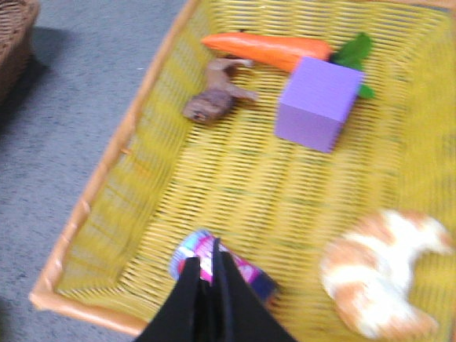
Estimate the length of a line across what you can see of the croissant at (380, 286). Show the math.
Real size ~ 9.3 cm
Edge pixels: (370, 338), (396, 211)
Size in the image = sqrt((396 - 370)**2 + (338 - 211)**2) = 130 px
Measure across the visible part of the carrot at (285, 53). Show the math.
Real size ~ 12.9 cm
Edge pixels: (209, 47), (328, 57)
Size in the image = sqrt((328 - 209)**2 + (57 - 47)**2) = 119 px
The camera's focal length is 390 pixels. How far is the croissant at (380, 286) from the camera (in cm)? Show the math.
Depth = focal length * real size / size in the image = 390 * 9.3 / 130 = 27.9 cm
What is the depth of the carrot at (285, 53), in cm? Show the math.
Depth = focal length * real size / size in the image = 390 * 12.9 / 119 = 42.3 cm
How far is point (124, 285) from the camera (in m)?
0.33
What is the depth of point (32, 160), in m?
0.43
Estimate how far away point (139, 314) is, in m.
0.28
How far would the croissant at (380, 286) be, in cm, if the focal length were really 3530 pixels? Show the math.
Depth = focal length * real size / size in the image = 3530 * 9.3 / 130 = 252.5 cm
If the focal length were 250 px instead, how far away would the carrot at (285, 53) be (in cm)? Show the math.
Depth = focal length * real size / size in the image = 250 * 12.9 / 119 = 27.1 cm
